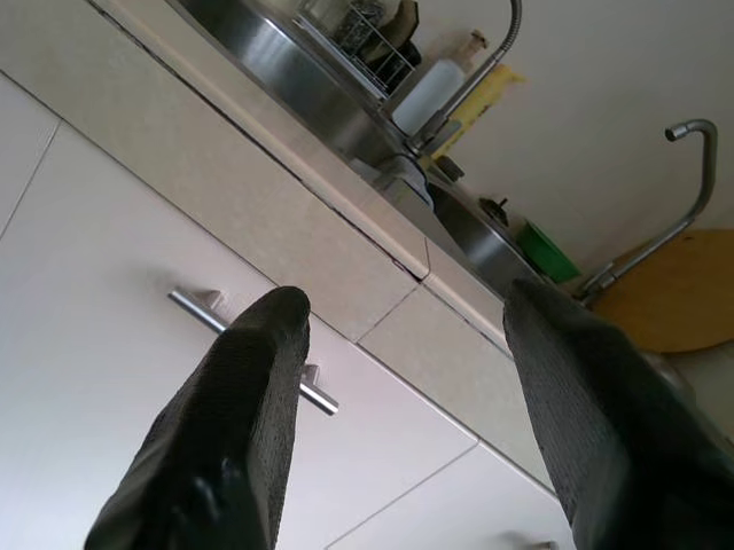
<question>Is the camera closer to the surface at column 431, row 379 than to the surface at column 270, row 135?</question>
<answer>No.</answer>
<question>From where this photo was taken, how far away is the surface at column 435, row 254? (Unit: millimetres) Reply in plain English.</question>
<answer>The depth is 356 millimeters.</answer>
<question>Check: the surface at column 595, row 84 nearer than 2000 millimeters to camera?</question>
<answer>Yes.</answer>
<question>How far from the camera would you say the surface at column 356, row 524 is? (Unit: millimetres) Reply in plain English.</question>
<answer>About 432 millimeters from the camera.</answer>
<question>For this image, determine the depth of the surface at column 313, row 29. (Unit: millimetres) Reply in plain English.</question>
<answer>I'd say 696 millimeters.</answer>
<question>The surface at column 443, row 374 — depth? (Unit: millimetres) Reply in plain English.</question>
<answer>It's 348 millimeters away.</answer>
